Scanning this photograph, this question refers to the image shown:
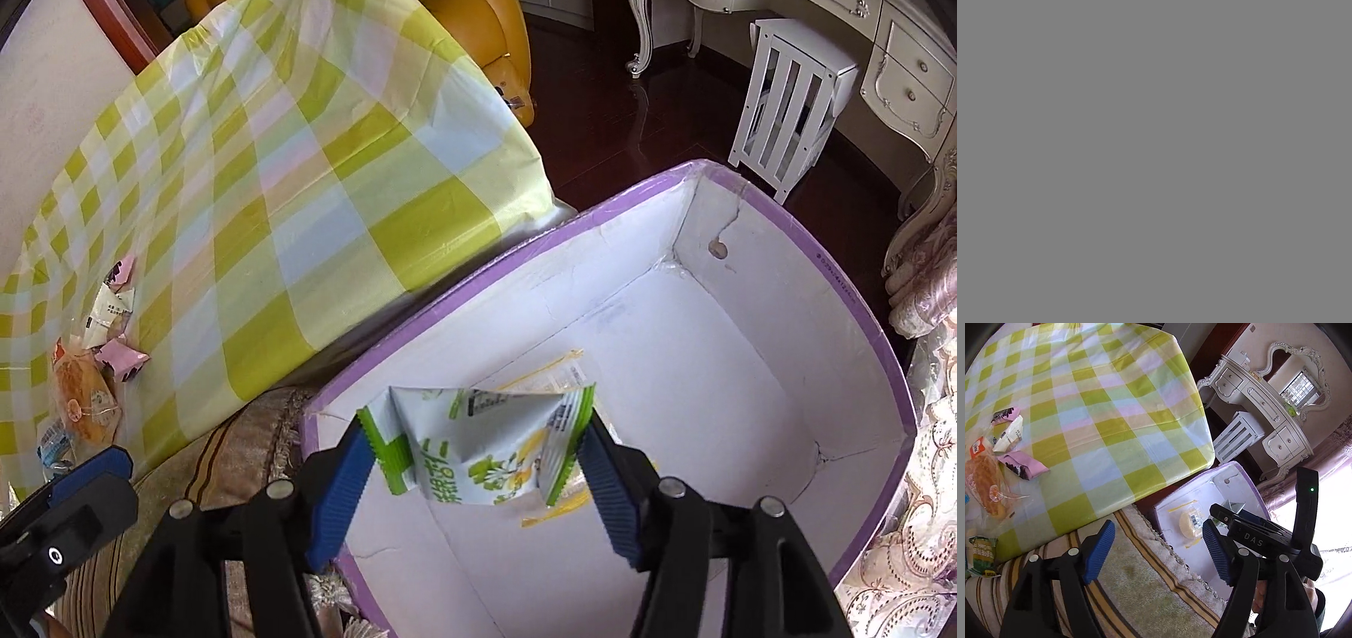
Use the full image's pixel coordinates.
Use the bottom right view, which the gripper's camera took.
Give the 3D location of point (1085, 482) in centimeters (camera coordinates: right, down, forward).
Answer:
(-9.6, -0.3, 17.7)

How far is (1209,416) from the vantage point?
1.727 meters

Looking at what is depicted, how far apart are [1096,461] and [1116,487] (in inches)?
1.91

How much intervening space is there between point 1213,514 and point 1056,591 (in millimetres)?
208

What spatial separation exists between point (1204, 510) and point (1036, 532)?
1.302ft

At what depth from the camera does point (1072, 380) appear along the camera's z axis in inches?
9.80

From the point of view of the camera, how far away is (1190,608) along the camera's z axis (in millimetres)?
99

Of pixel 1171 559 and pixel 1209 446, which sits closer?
pixel 1171 559

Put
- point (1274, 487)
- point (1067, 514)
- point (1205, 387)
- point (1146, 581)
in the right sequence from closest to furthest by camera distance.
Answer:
point (1146, 581), point (1067, 514), point (1274, 487), point (1205, 387)

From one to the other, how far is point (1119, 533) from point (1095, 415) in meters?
0.206

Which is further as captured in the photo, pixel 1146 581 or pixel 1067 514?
pixel 1067 514

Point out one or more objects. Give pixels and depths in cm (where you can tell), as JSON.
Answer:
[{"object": "clear-wrapped round cake", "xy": [1189, 524]}, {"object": "checked tabletop", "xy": [1110, 407], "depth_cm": 25.2}, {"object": "white packet", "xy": [1010, 435]}, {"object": "bagged bread", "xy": [985, 482]}, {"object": "striped rug", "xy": [1134, 577], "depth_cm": 11.4}]

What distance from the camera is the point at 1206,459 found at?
0.957 ft

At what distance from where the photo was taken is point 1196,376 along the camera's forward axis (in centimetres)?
125.8

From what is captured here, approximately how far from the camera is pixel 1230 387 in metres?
1.011

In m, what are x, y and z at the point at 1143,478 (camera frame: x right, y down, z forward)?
(-0.023, -0.008, 0.214)

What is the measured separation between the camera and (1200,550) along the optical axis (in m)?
0.339

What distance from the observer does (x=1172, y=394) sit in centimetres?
29.3
